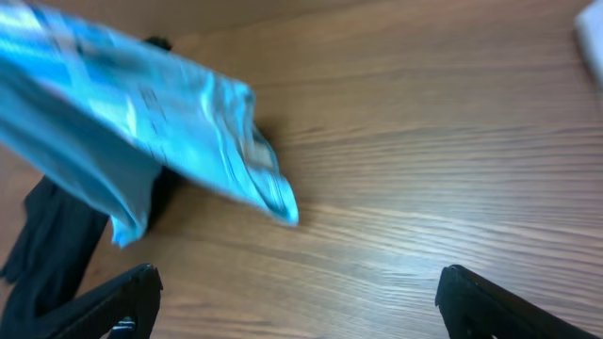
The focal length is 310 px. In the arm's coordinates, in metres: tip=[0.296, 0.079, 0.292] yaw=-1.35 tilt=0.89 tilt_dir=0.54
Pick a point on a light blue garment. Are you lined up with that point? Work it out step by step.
Light blue garment: pixel (174, 107)
Going straight down, the gripper lands at: (392, 293)
Gap right in the image ≈ -0.187 m
Gap up in the image ≈ 0.180 m
Image right, in the arm's axes = (cos(yaw), sin(yaw)) = (cos(-1.35), sin(-1.35)) = (0.219, -0.976)
Image up, in the arm's axes = (-sin(yaw), cos(yaw)) = (0.976, 0.219)
Move = gap right × image right + gap up × image up = -0.187 × (0.219, -0.976) + 0.180 × (0.976, 0.219) = (0.135, 0.222) m
Goal = tip + move = (0.296, 0.079) + (0.135, 0.222) = (0.431, 0.301) m
Length of the move = √(0.135² + 0.222²) = 0.260 m
Lined up (within 0.02 m)? 0.260 ≥ 0.02, so no
